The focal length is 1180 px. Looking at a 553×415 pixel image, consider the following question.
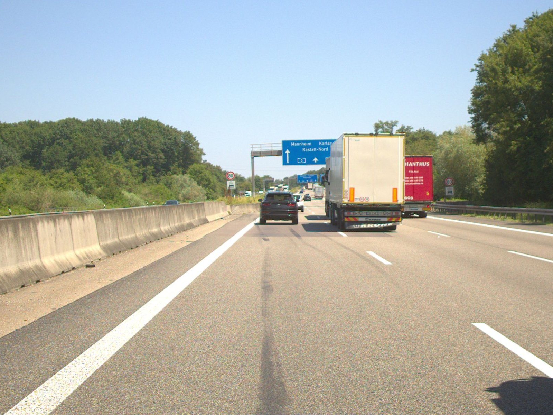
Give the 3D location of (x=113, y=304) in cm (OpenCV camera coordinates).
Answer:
(-222, 132, 1620)

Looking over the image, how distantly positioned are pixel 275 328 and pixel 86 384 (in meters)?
4.29

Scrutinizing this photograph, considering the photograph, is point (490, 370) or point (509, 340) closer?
point (490, 370)

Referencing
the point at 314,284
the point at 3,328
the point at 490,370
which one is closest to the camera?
the point at 490,370

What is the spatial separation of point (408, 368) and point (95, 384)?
2.73 metres

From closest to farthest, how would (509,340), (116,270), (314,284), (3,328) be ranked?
(509,340)
(3,328)
(314,284)
(116,270)

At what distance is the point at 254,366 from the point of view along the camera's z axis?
10.5m

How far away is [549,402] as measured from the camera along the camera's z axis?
8661mm

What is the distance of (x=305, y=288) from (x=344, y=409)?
10772 millimetres

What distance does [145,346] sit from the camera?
38.9 feet

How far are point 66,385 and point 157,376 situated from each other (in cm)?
80

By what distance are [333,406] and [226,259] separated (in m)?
19.0

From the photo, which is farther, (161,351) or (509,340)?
(509,340)

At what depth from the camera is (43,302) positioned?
16867 millimetres

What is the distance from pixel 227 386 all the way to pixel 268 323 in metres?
4.76

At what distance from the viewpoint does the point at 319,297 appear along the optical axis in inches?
680

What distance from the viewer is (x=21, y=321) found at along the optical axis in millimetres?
14318

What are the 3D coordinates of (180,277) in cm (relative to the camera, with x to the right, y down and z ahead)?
(-171, 124, 2117)

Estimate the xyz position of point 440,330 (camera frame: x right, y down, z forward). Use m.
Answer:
(1.85, 1.37, 13.30)

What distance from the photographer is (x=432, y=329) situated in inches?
524

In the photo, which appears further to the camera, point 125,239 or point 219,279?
point 125,239

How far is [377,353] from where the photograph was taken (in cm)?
1132

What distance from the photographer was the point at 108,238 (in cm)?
2916
